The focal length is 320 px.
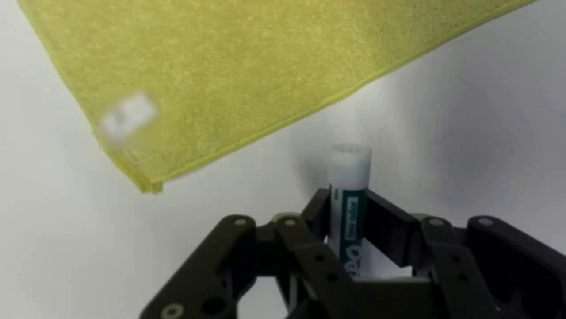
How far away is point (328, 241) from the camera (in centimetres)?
10.5

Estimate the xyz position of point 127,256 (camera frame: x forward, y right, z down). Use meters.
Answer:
(0.232, -0.112, 0.068)

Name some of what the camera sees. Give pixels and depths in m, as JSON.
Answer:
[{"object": "marker", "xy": [349, 210], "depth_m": 0.152}, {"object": "worktop", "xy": [442, 145], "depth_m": 0.214}, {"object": "white tag", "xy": [128, 118], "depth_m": 0.199}, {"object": "towel", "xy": [221, 80], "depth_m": 0.196}]

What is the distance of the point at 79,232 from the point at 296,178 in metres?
0.155

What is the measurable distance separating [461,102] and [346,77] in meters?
0.077

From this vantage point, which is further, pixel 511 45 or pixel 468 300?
pixel 511 45

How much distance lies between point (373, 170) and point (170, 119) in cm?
13.5

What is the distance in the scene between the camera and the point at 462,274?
0.088 m

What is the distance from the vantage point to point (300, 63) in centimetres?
19.7

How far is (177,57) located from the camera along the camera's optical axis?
7.54 inches

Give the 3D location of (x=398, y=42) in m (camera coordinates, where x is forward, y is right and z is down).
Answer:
(0.196, 0.069, -0.072)

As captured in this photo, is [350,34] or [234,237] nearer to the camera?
[234,237]

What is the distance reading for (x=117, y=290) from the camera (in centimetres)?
23.9

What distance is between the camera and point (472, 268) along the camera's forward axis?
9.0 centimetres

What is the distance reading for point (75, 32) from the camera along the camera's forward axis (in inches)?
7.36

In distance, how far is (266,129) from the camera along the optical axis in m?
0.206

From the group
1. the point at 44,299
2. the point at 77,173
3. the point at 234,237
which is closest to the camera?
the point at 234,237

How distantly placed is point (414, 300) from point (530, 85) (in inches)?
7.39
